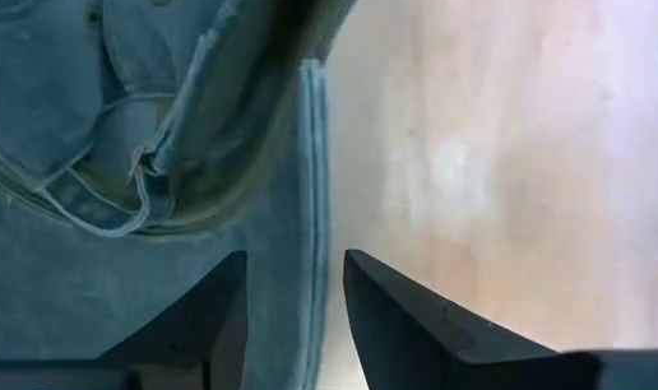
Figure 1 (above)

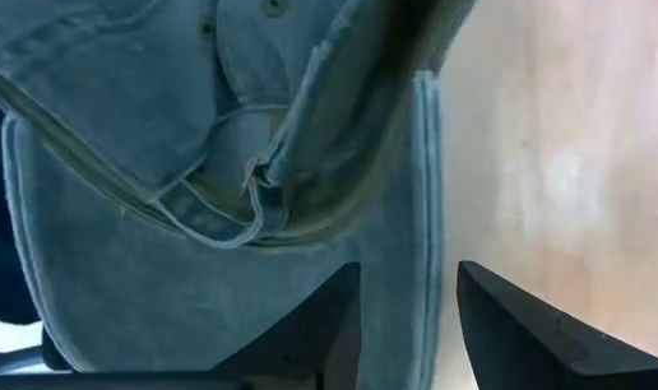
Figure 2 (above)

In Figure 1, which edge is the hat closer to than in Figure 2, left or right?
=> left
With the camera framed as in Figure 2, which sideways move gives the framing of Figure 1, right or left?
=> right
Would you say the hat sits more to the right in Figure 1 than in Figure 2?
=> no
